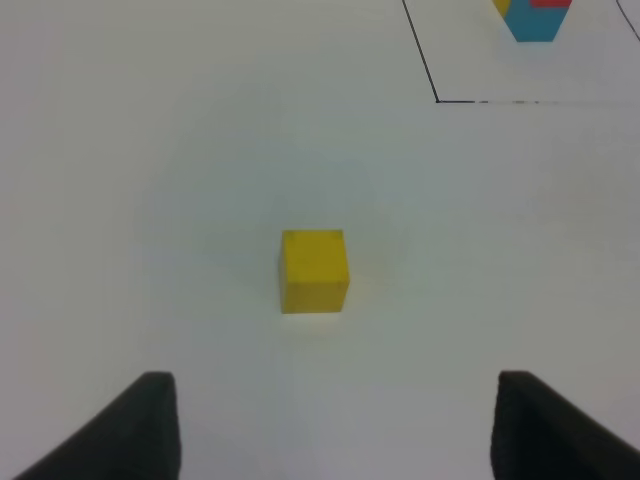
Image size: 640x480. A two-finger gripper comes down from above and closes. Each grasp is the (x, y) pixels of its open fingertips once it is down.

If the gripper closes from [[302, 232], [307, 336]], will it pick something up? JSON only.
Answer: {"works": true}

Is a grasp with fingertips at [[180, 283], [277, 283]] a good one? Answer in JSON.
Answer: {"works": false, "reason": "finger_hits_object"}

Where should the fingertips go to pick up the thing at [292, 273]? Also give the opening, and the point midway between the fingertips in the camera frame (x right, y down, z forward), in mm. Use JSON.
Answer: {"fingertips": [[263, 280], [357, 280]], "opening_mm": 61, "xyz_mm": [-5, 28, 395]}

